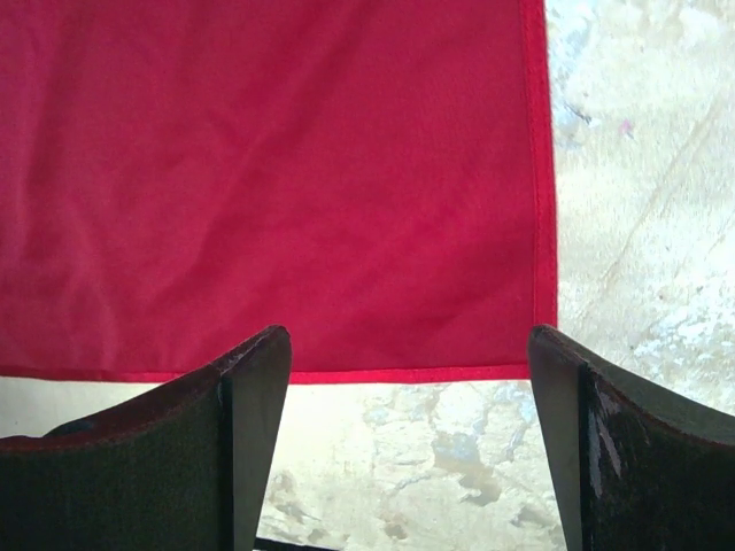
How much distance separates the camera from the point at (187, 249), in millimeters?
269 millimeters.
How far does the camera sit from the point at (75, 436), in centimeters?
7.1 centimeters.
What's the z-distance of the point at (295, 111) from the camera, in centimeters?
22.1 centimeters.
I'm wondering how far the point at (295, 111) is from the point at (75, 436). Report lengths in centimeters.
17.7 centimeters.
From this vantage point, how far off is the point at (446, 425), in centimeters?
24.9 centimeters.
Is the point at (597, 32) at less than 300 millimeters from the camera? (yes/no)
Yes.
